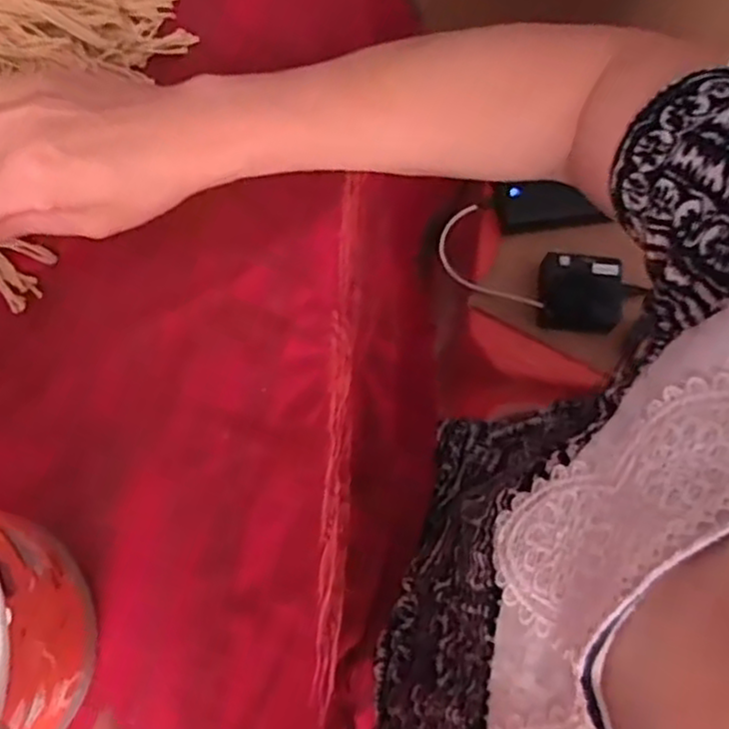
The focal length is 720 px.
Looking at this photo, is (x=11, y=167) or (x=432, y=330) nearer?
(x=11, y=167)

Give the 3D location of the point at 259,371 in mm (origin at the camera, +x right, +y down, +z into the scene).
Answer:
(-57, 4, 393)

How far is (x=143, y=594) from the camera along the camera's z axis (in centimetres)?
36.1

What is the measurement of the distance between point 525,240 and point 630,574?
565mm

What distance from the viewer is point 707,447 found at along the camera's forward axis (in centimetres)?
26.1

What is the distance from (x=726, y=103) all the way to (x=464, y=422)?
0.345 m

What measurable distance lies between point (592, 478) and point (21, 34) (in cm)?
39.8

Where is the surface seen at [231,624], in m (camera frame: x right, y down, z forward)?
(-0.066, 0.128, 0.357)

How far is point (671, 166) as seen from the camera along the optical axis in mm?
305

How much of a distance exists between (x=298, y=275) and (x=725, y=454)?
24.4 cm

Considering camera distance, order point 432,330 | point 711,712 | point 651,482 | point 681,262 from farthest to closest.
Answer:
point 432,330 → point 681,262 → point 651,482 → point 711,712

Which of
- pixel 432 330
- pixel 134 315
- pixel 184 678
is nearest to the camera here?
pixel 184 678

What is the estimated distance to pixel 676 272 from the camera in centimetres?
30.6

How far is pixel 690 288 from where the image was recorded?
1.001ft

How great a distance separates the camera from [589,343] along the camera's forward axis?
74.7 cm

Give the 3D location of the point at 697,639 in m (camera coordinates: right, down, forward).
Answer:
(0.103, 0.085, 0.224)

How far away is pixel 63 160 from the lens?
1.053ft

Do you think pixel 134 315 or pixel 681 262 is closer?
pixel 681 262

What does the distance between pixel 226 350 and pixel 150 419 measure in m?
0.054

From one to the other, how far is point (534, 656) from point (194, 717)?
0.171 metres

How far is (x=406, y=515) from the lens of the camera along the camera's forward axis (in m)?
0.560

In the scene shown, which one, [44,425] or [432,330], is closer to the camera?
[44,425]

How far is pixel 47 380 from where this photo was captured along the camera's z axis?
39.1 centimetres
